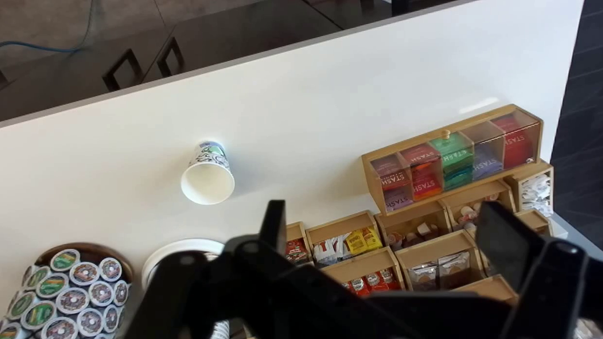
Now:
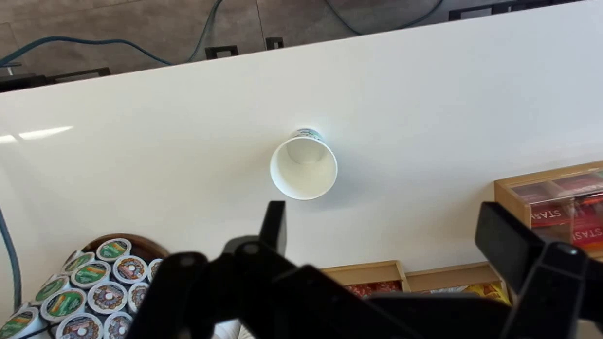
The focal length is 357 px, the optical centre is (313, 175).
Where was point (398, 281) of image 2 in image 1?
[301, 238]
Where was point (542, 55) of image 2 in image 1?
[379, 63]
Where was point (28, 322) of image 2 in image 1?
[15, 334]
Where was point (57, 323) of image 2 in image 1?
[39, 330]
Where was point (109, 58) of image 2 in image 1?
out of view
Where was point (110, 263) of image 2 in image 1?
[66, 272]
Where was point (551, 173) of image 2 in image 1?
[399, 145]
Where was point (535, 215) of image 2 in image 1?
[387, 180]
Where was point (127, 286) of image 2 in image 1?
[86, 288]
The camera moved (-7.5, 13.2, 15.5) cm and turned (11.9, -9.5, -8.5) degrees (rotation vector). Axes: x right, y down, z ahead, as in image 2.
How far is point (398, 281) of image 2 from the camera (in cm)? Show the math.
Match in image 1: (301, 238)
Lens distortion: small
Corrected for the turn = (301, 238) rotated by (-11.9, 9.5, 8.5) degrees = (346, 321)
Disparity in x = 346 - 398 = -52 px
Pixels from centre = 346 - 313 = 33 px
Depth = (focal length * move right - pixels from centre * move ahead) / disparity = (357 * (-7.5) - 33 * 15.5) / (-52) = (-2677.5 - 511.5) / (-52) = -3189 / (-52) = 61.3 cm
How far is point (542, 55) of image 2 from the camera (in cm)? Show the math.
Match in image 1: (379, 63)
Lens distortion: small
Corrected for the turn = (379, 63) rotated by (-11.9, 9.5, 8.5) degrees = (450, 152)
Disparity in y = 152 - 55 = 97 px
Pixels from centre = 152 - 175 = -23 px
Depth = (focal length * move down - pixels from centre * move ahead) / disparity = (357 * 13.2 - (-23) * 15.5) / 97 = (4712.4 - (-356.5)) / 97 = 5068.9 / 97 = 52.3 cm
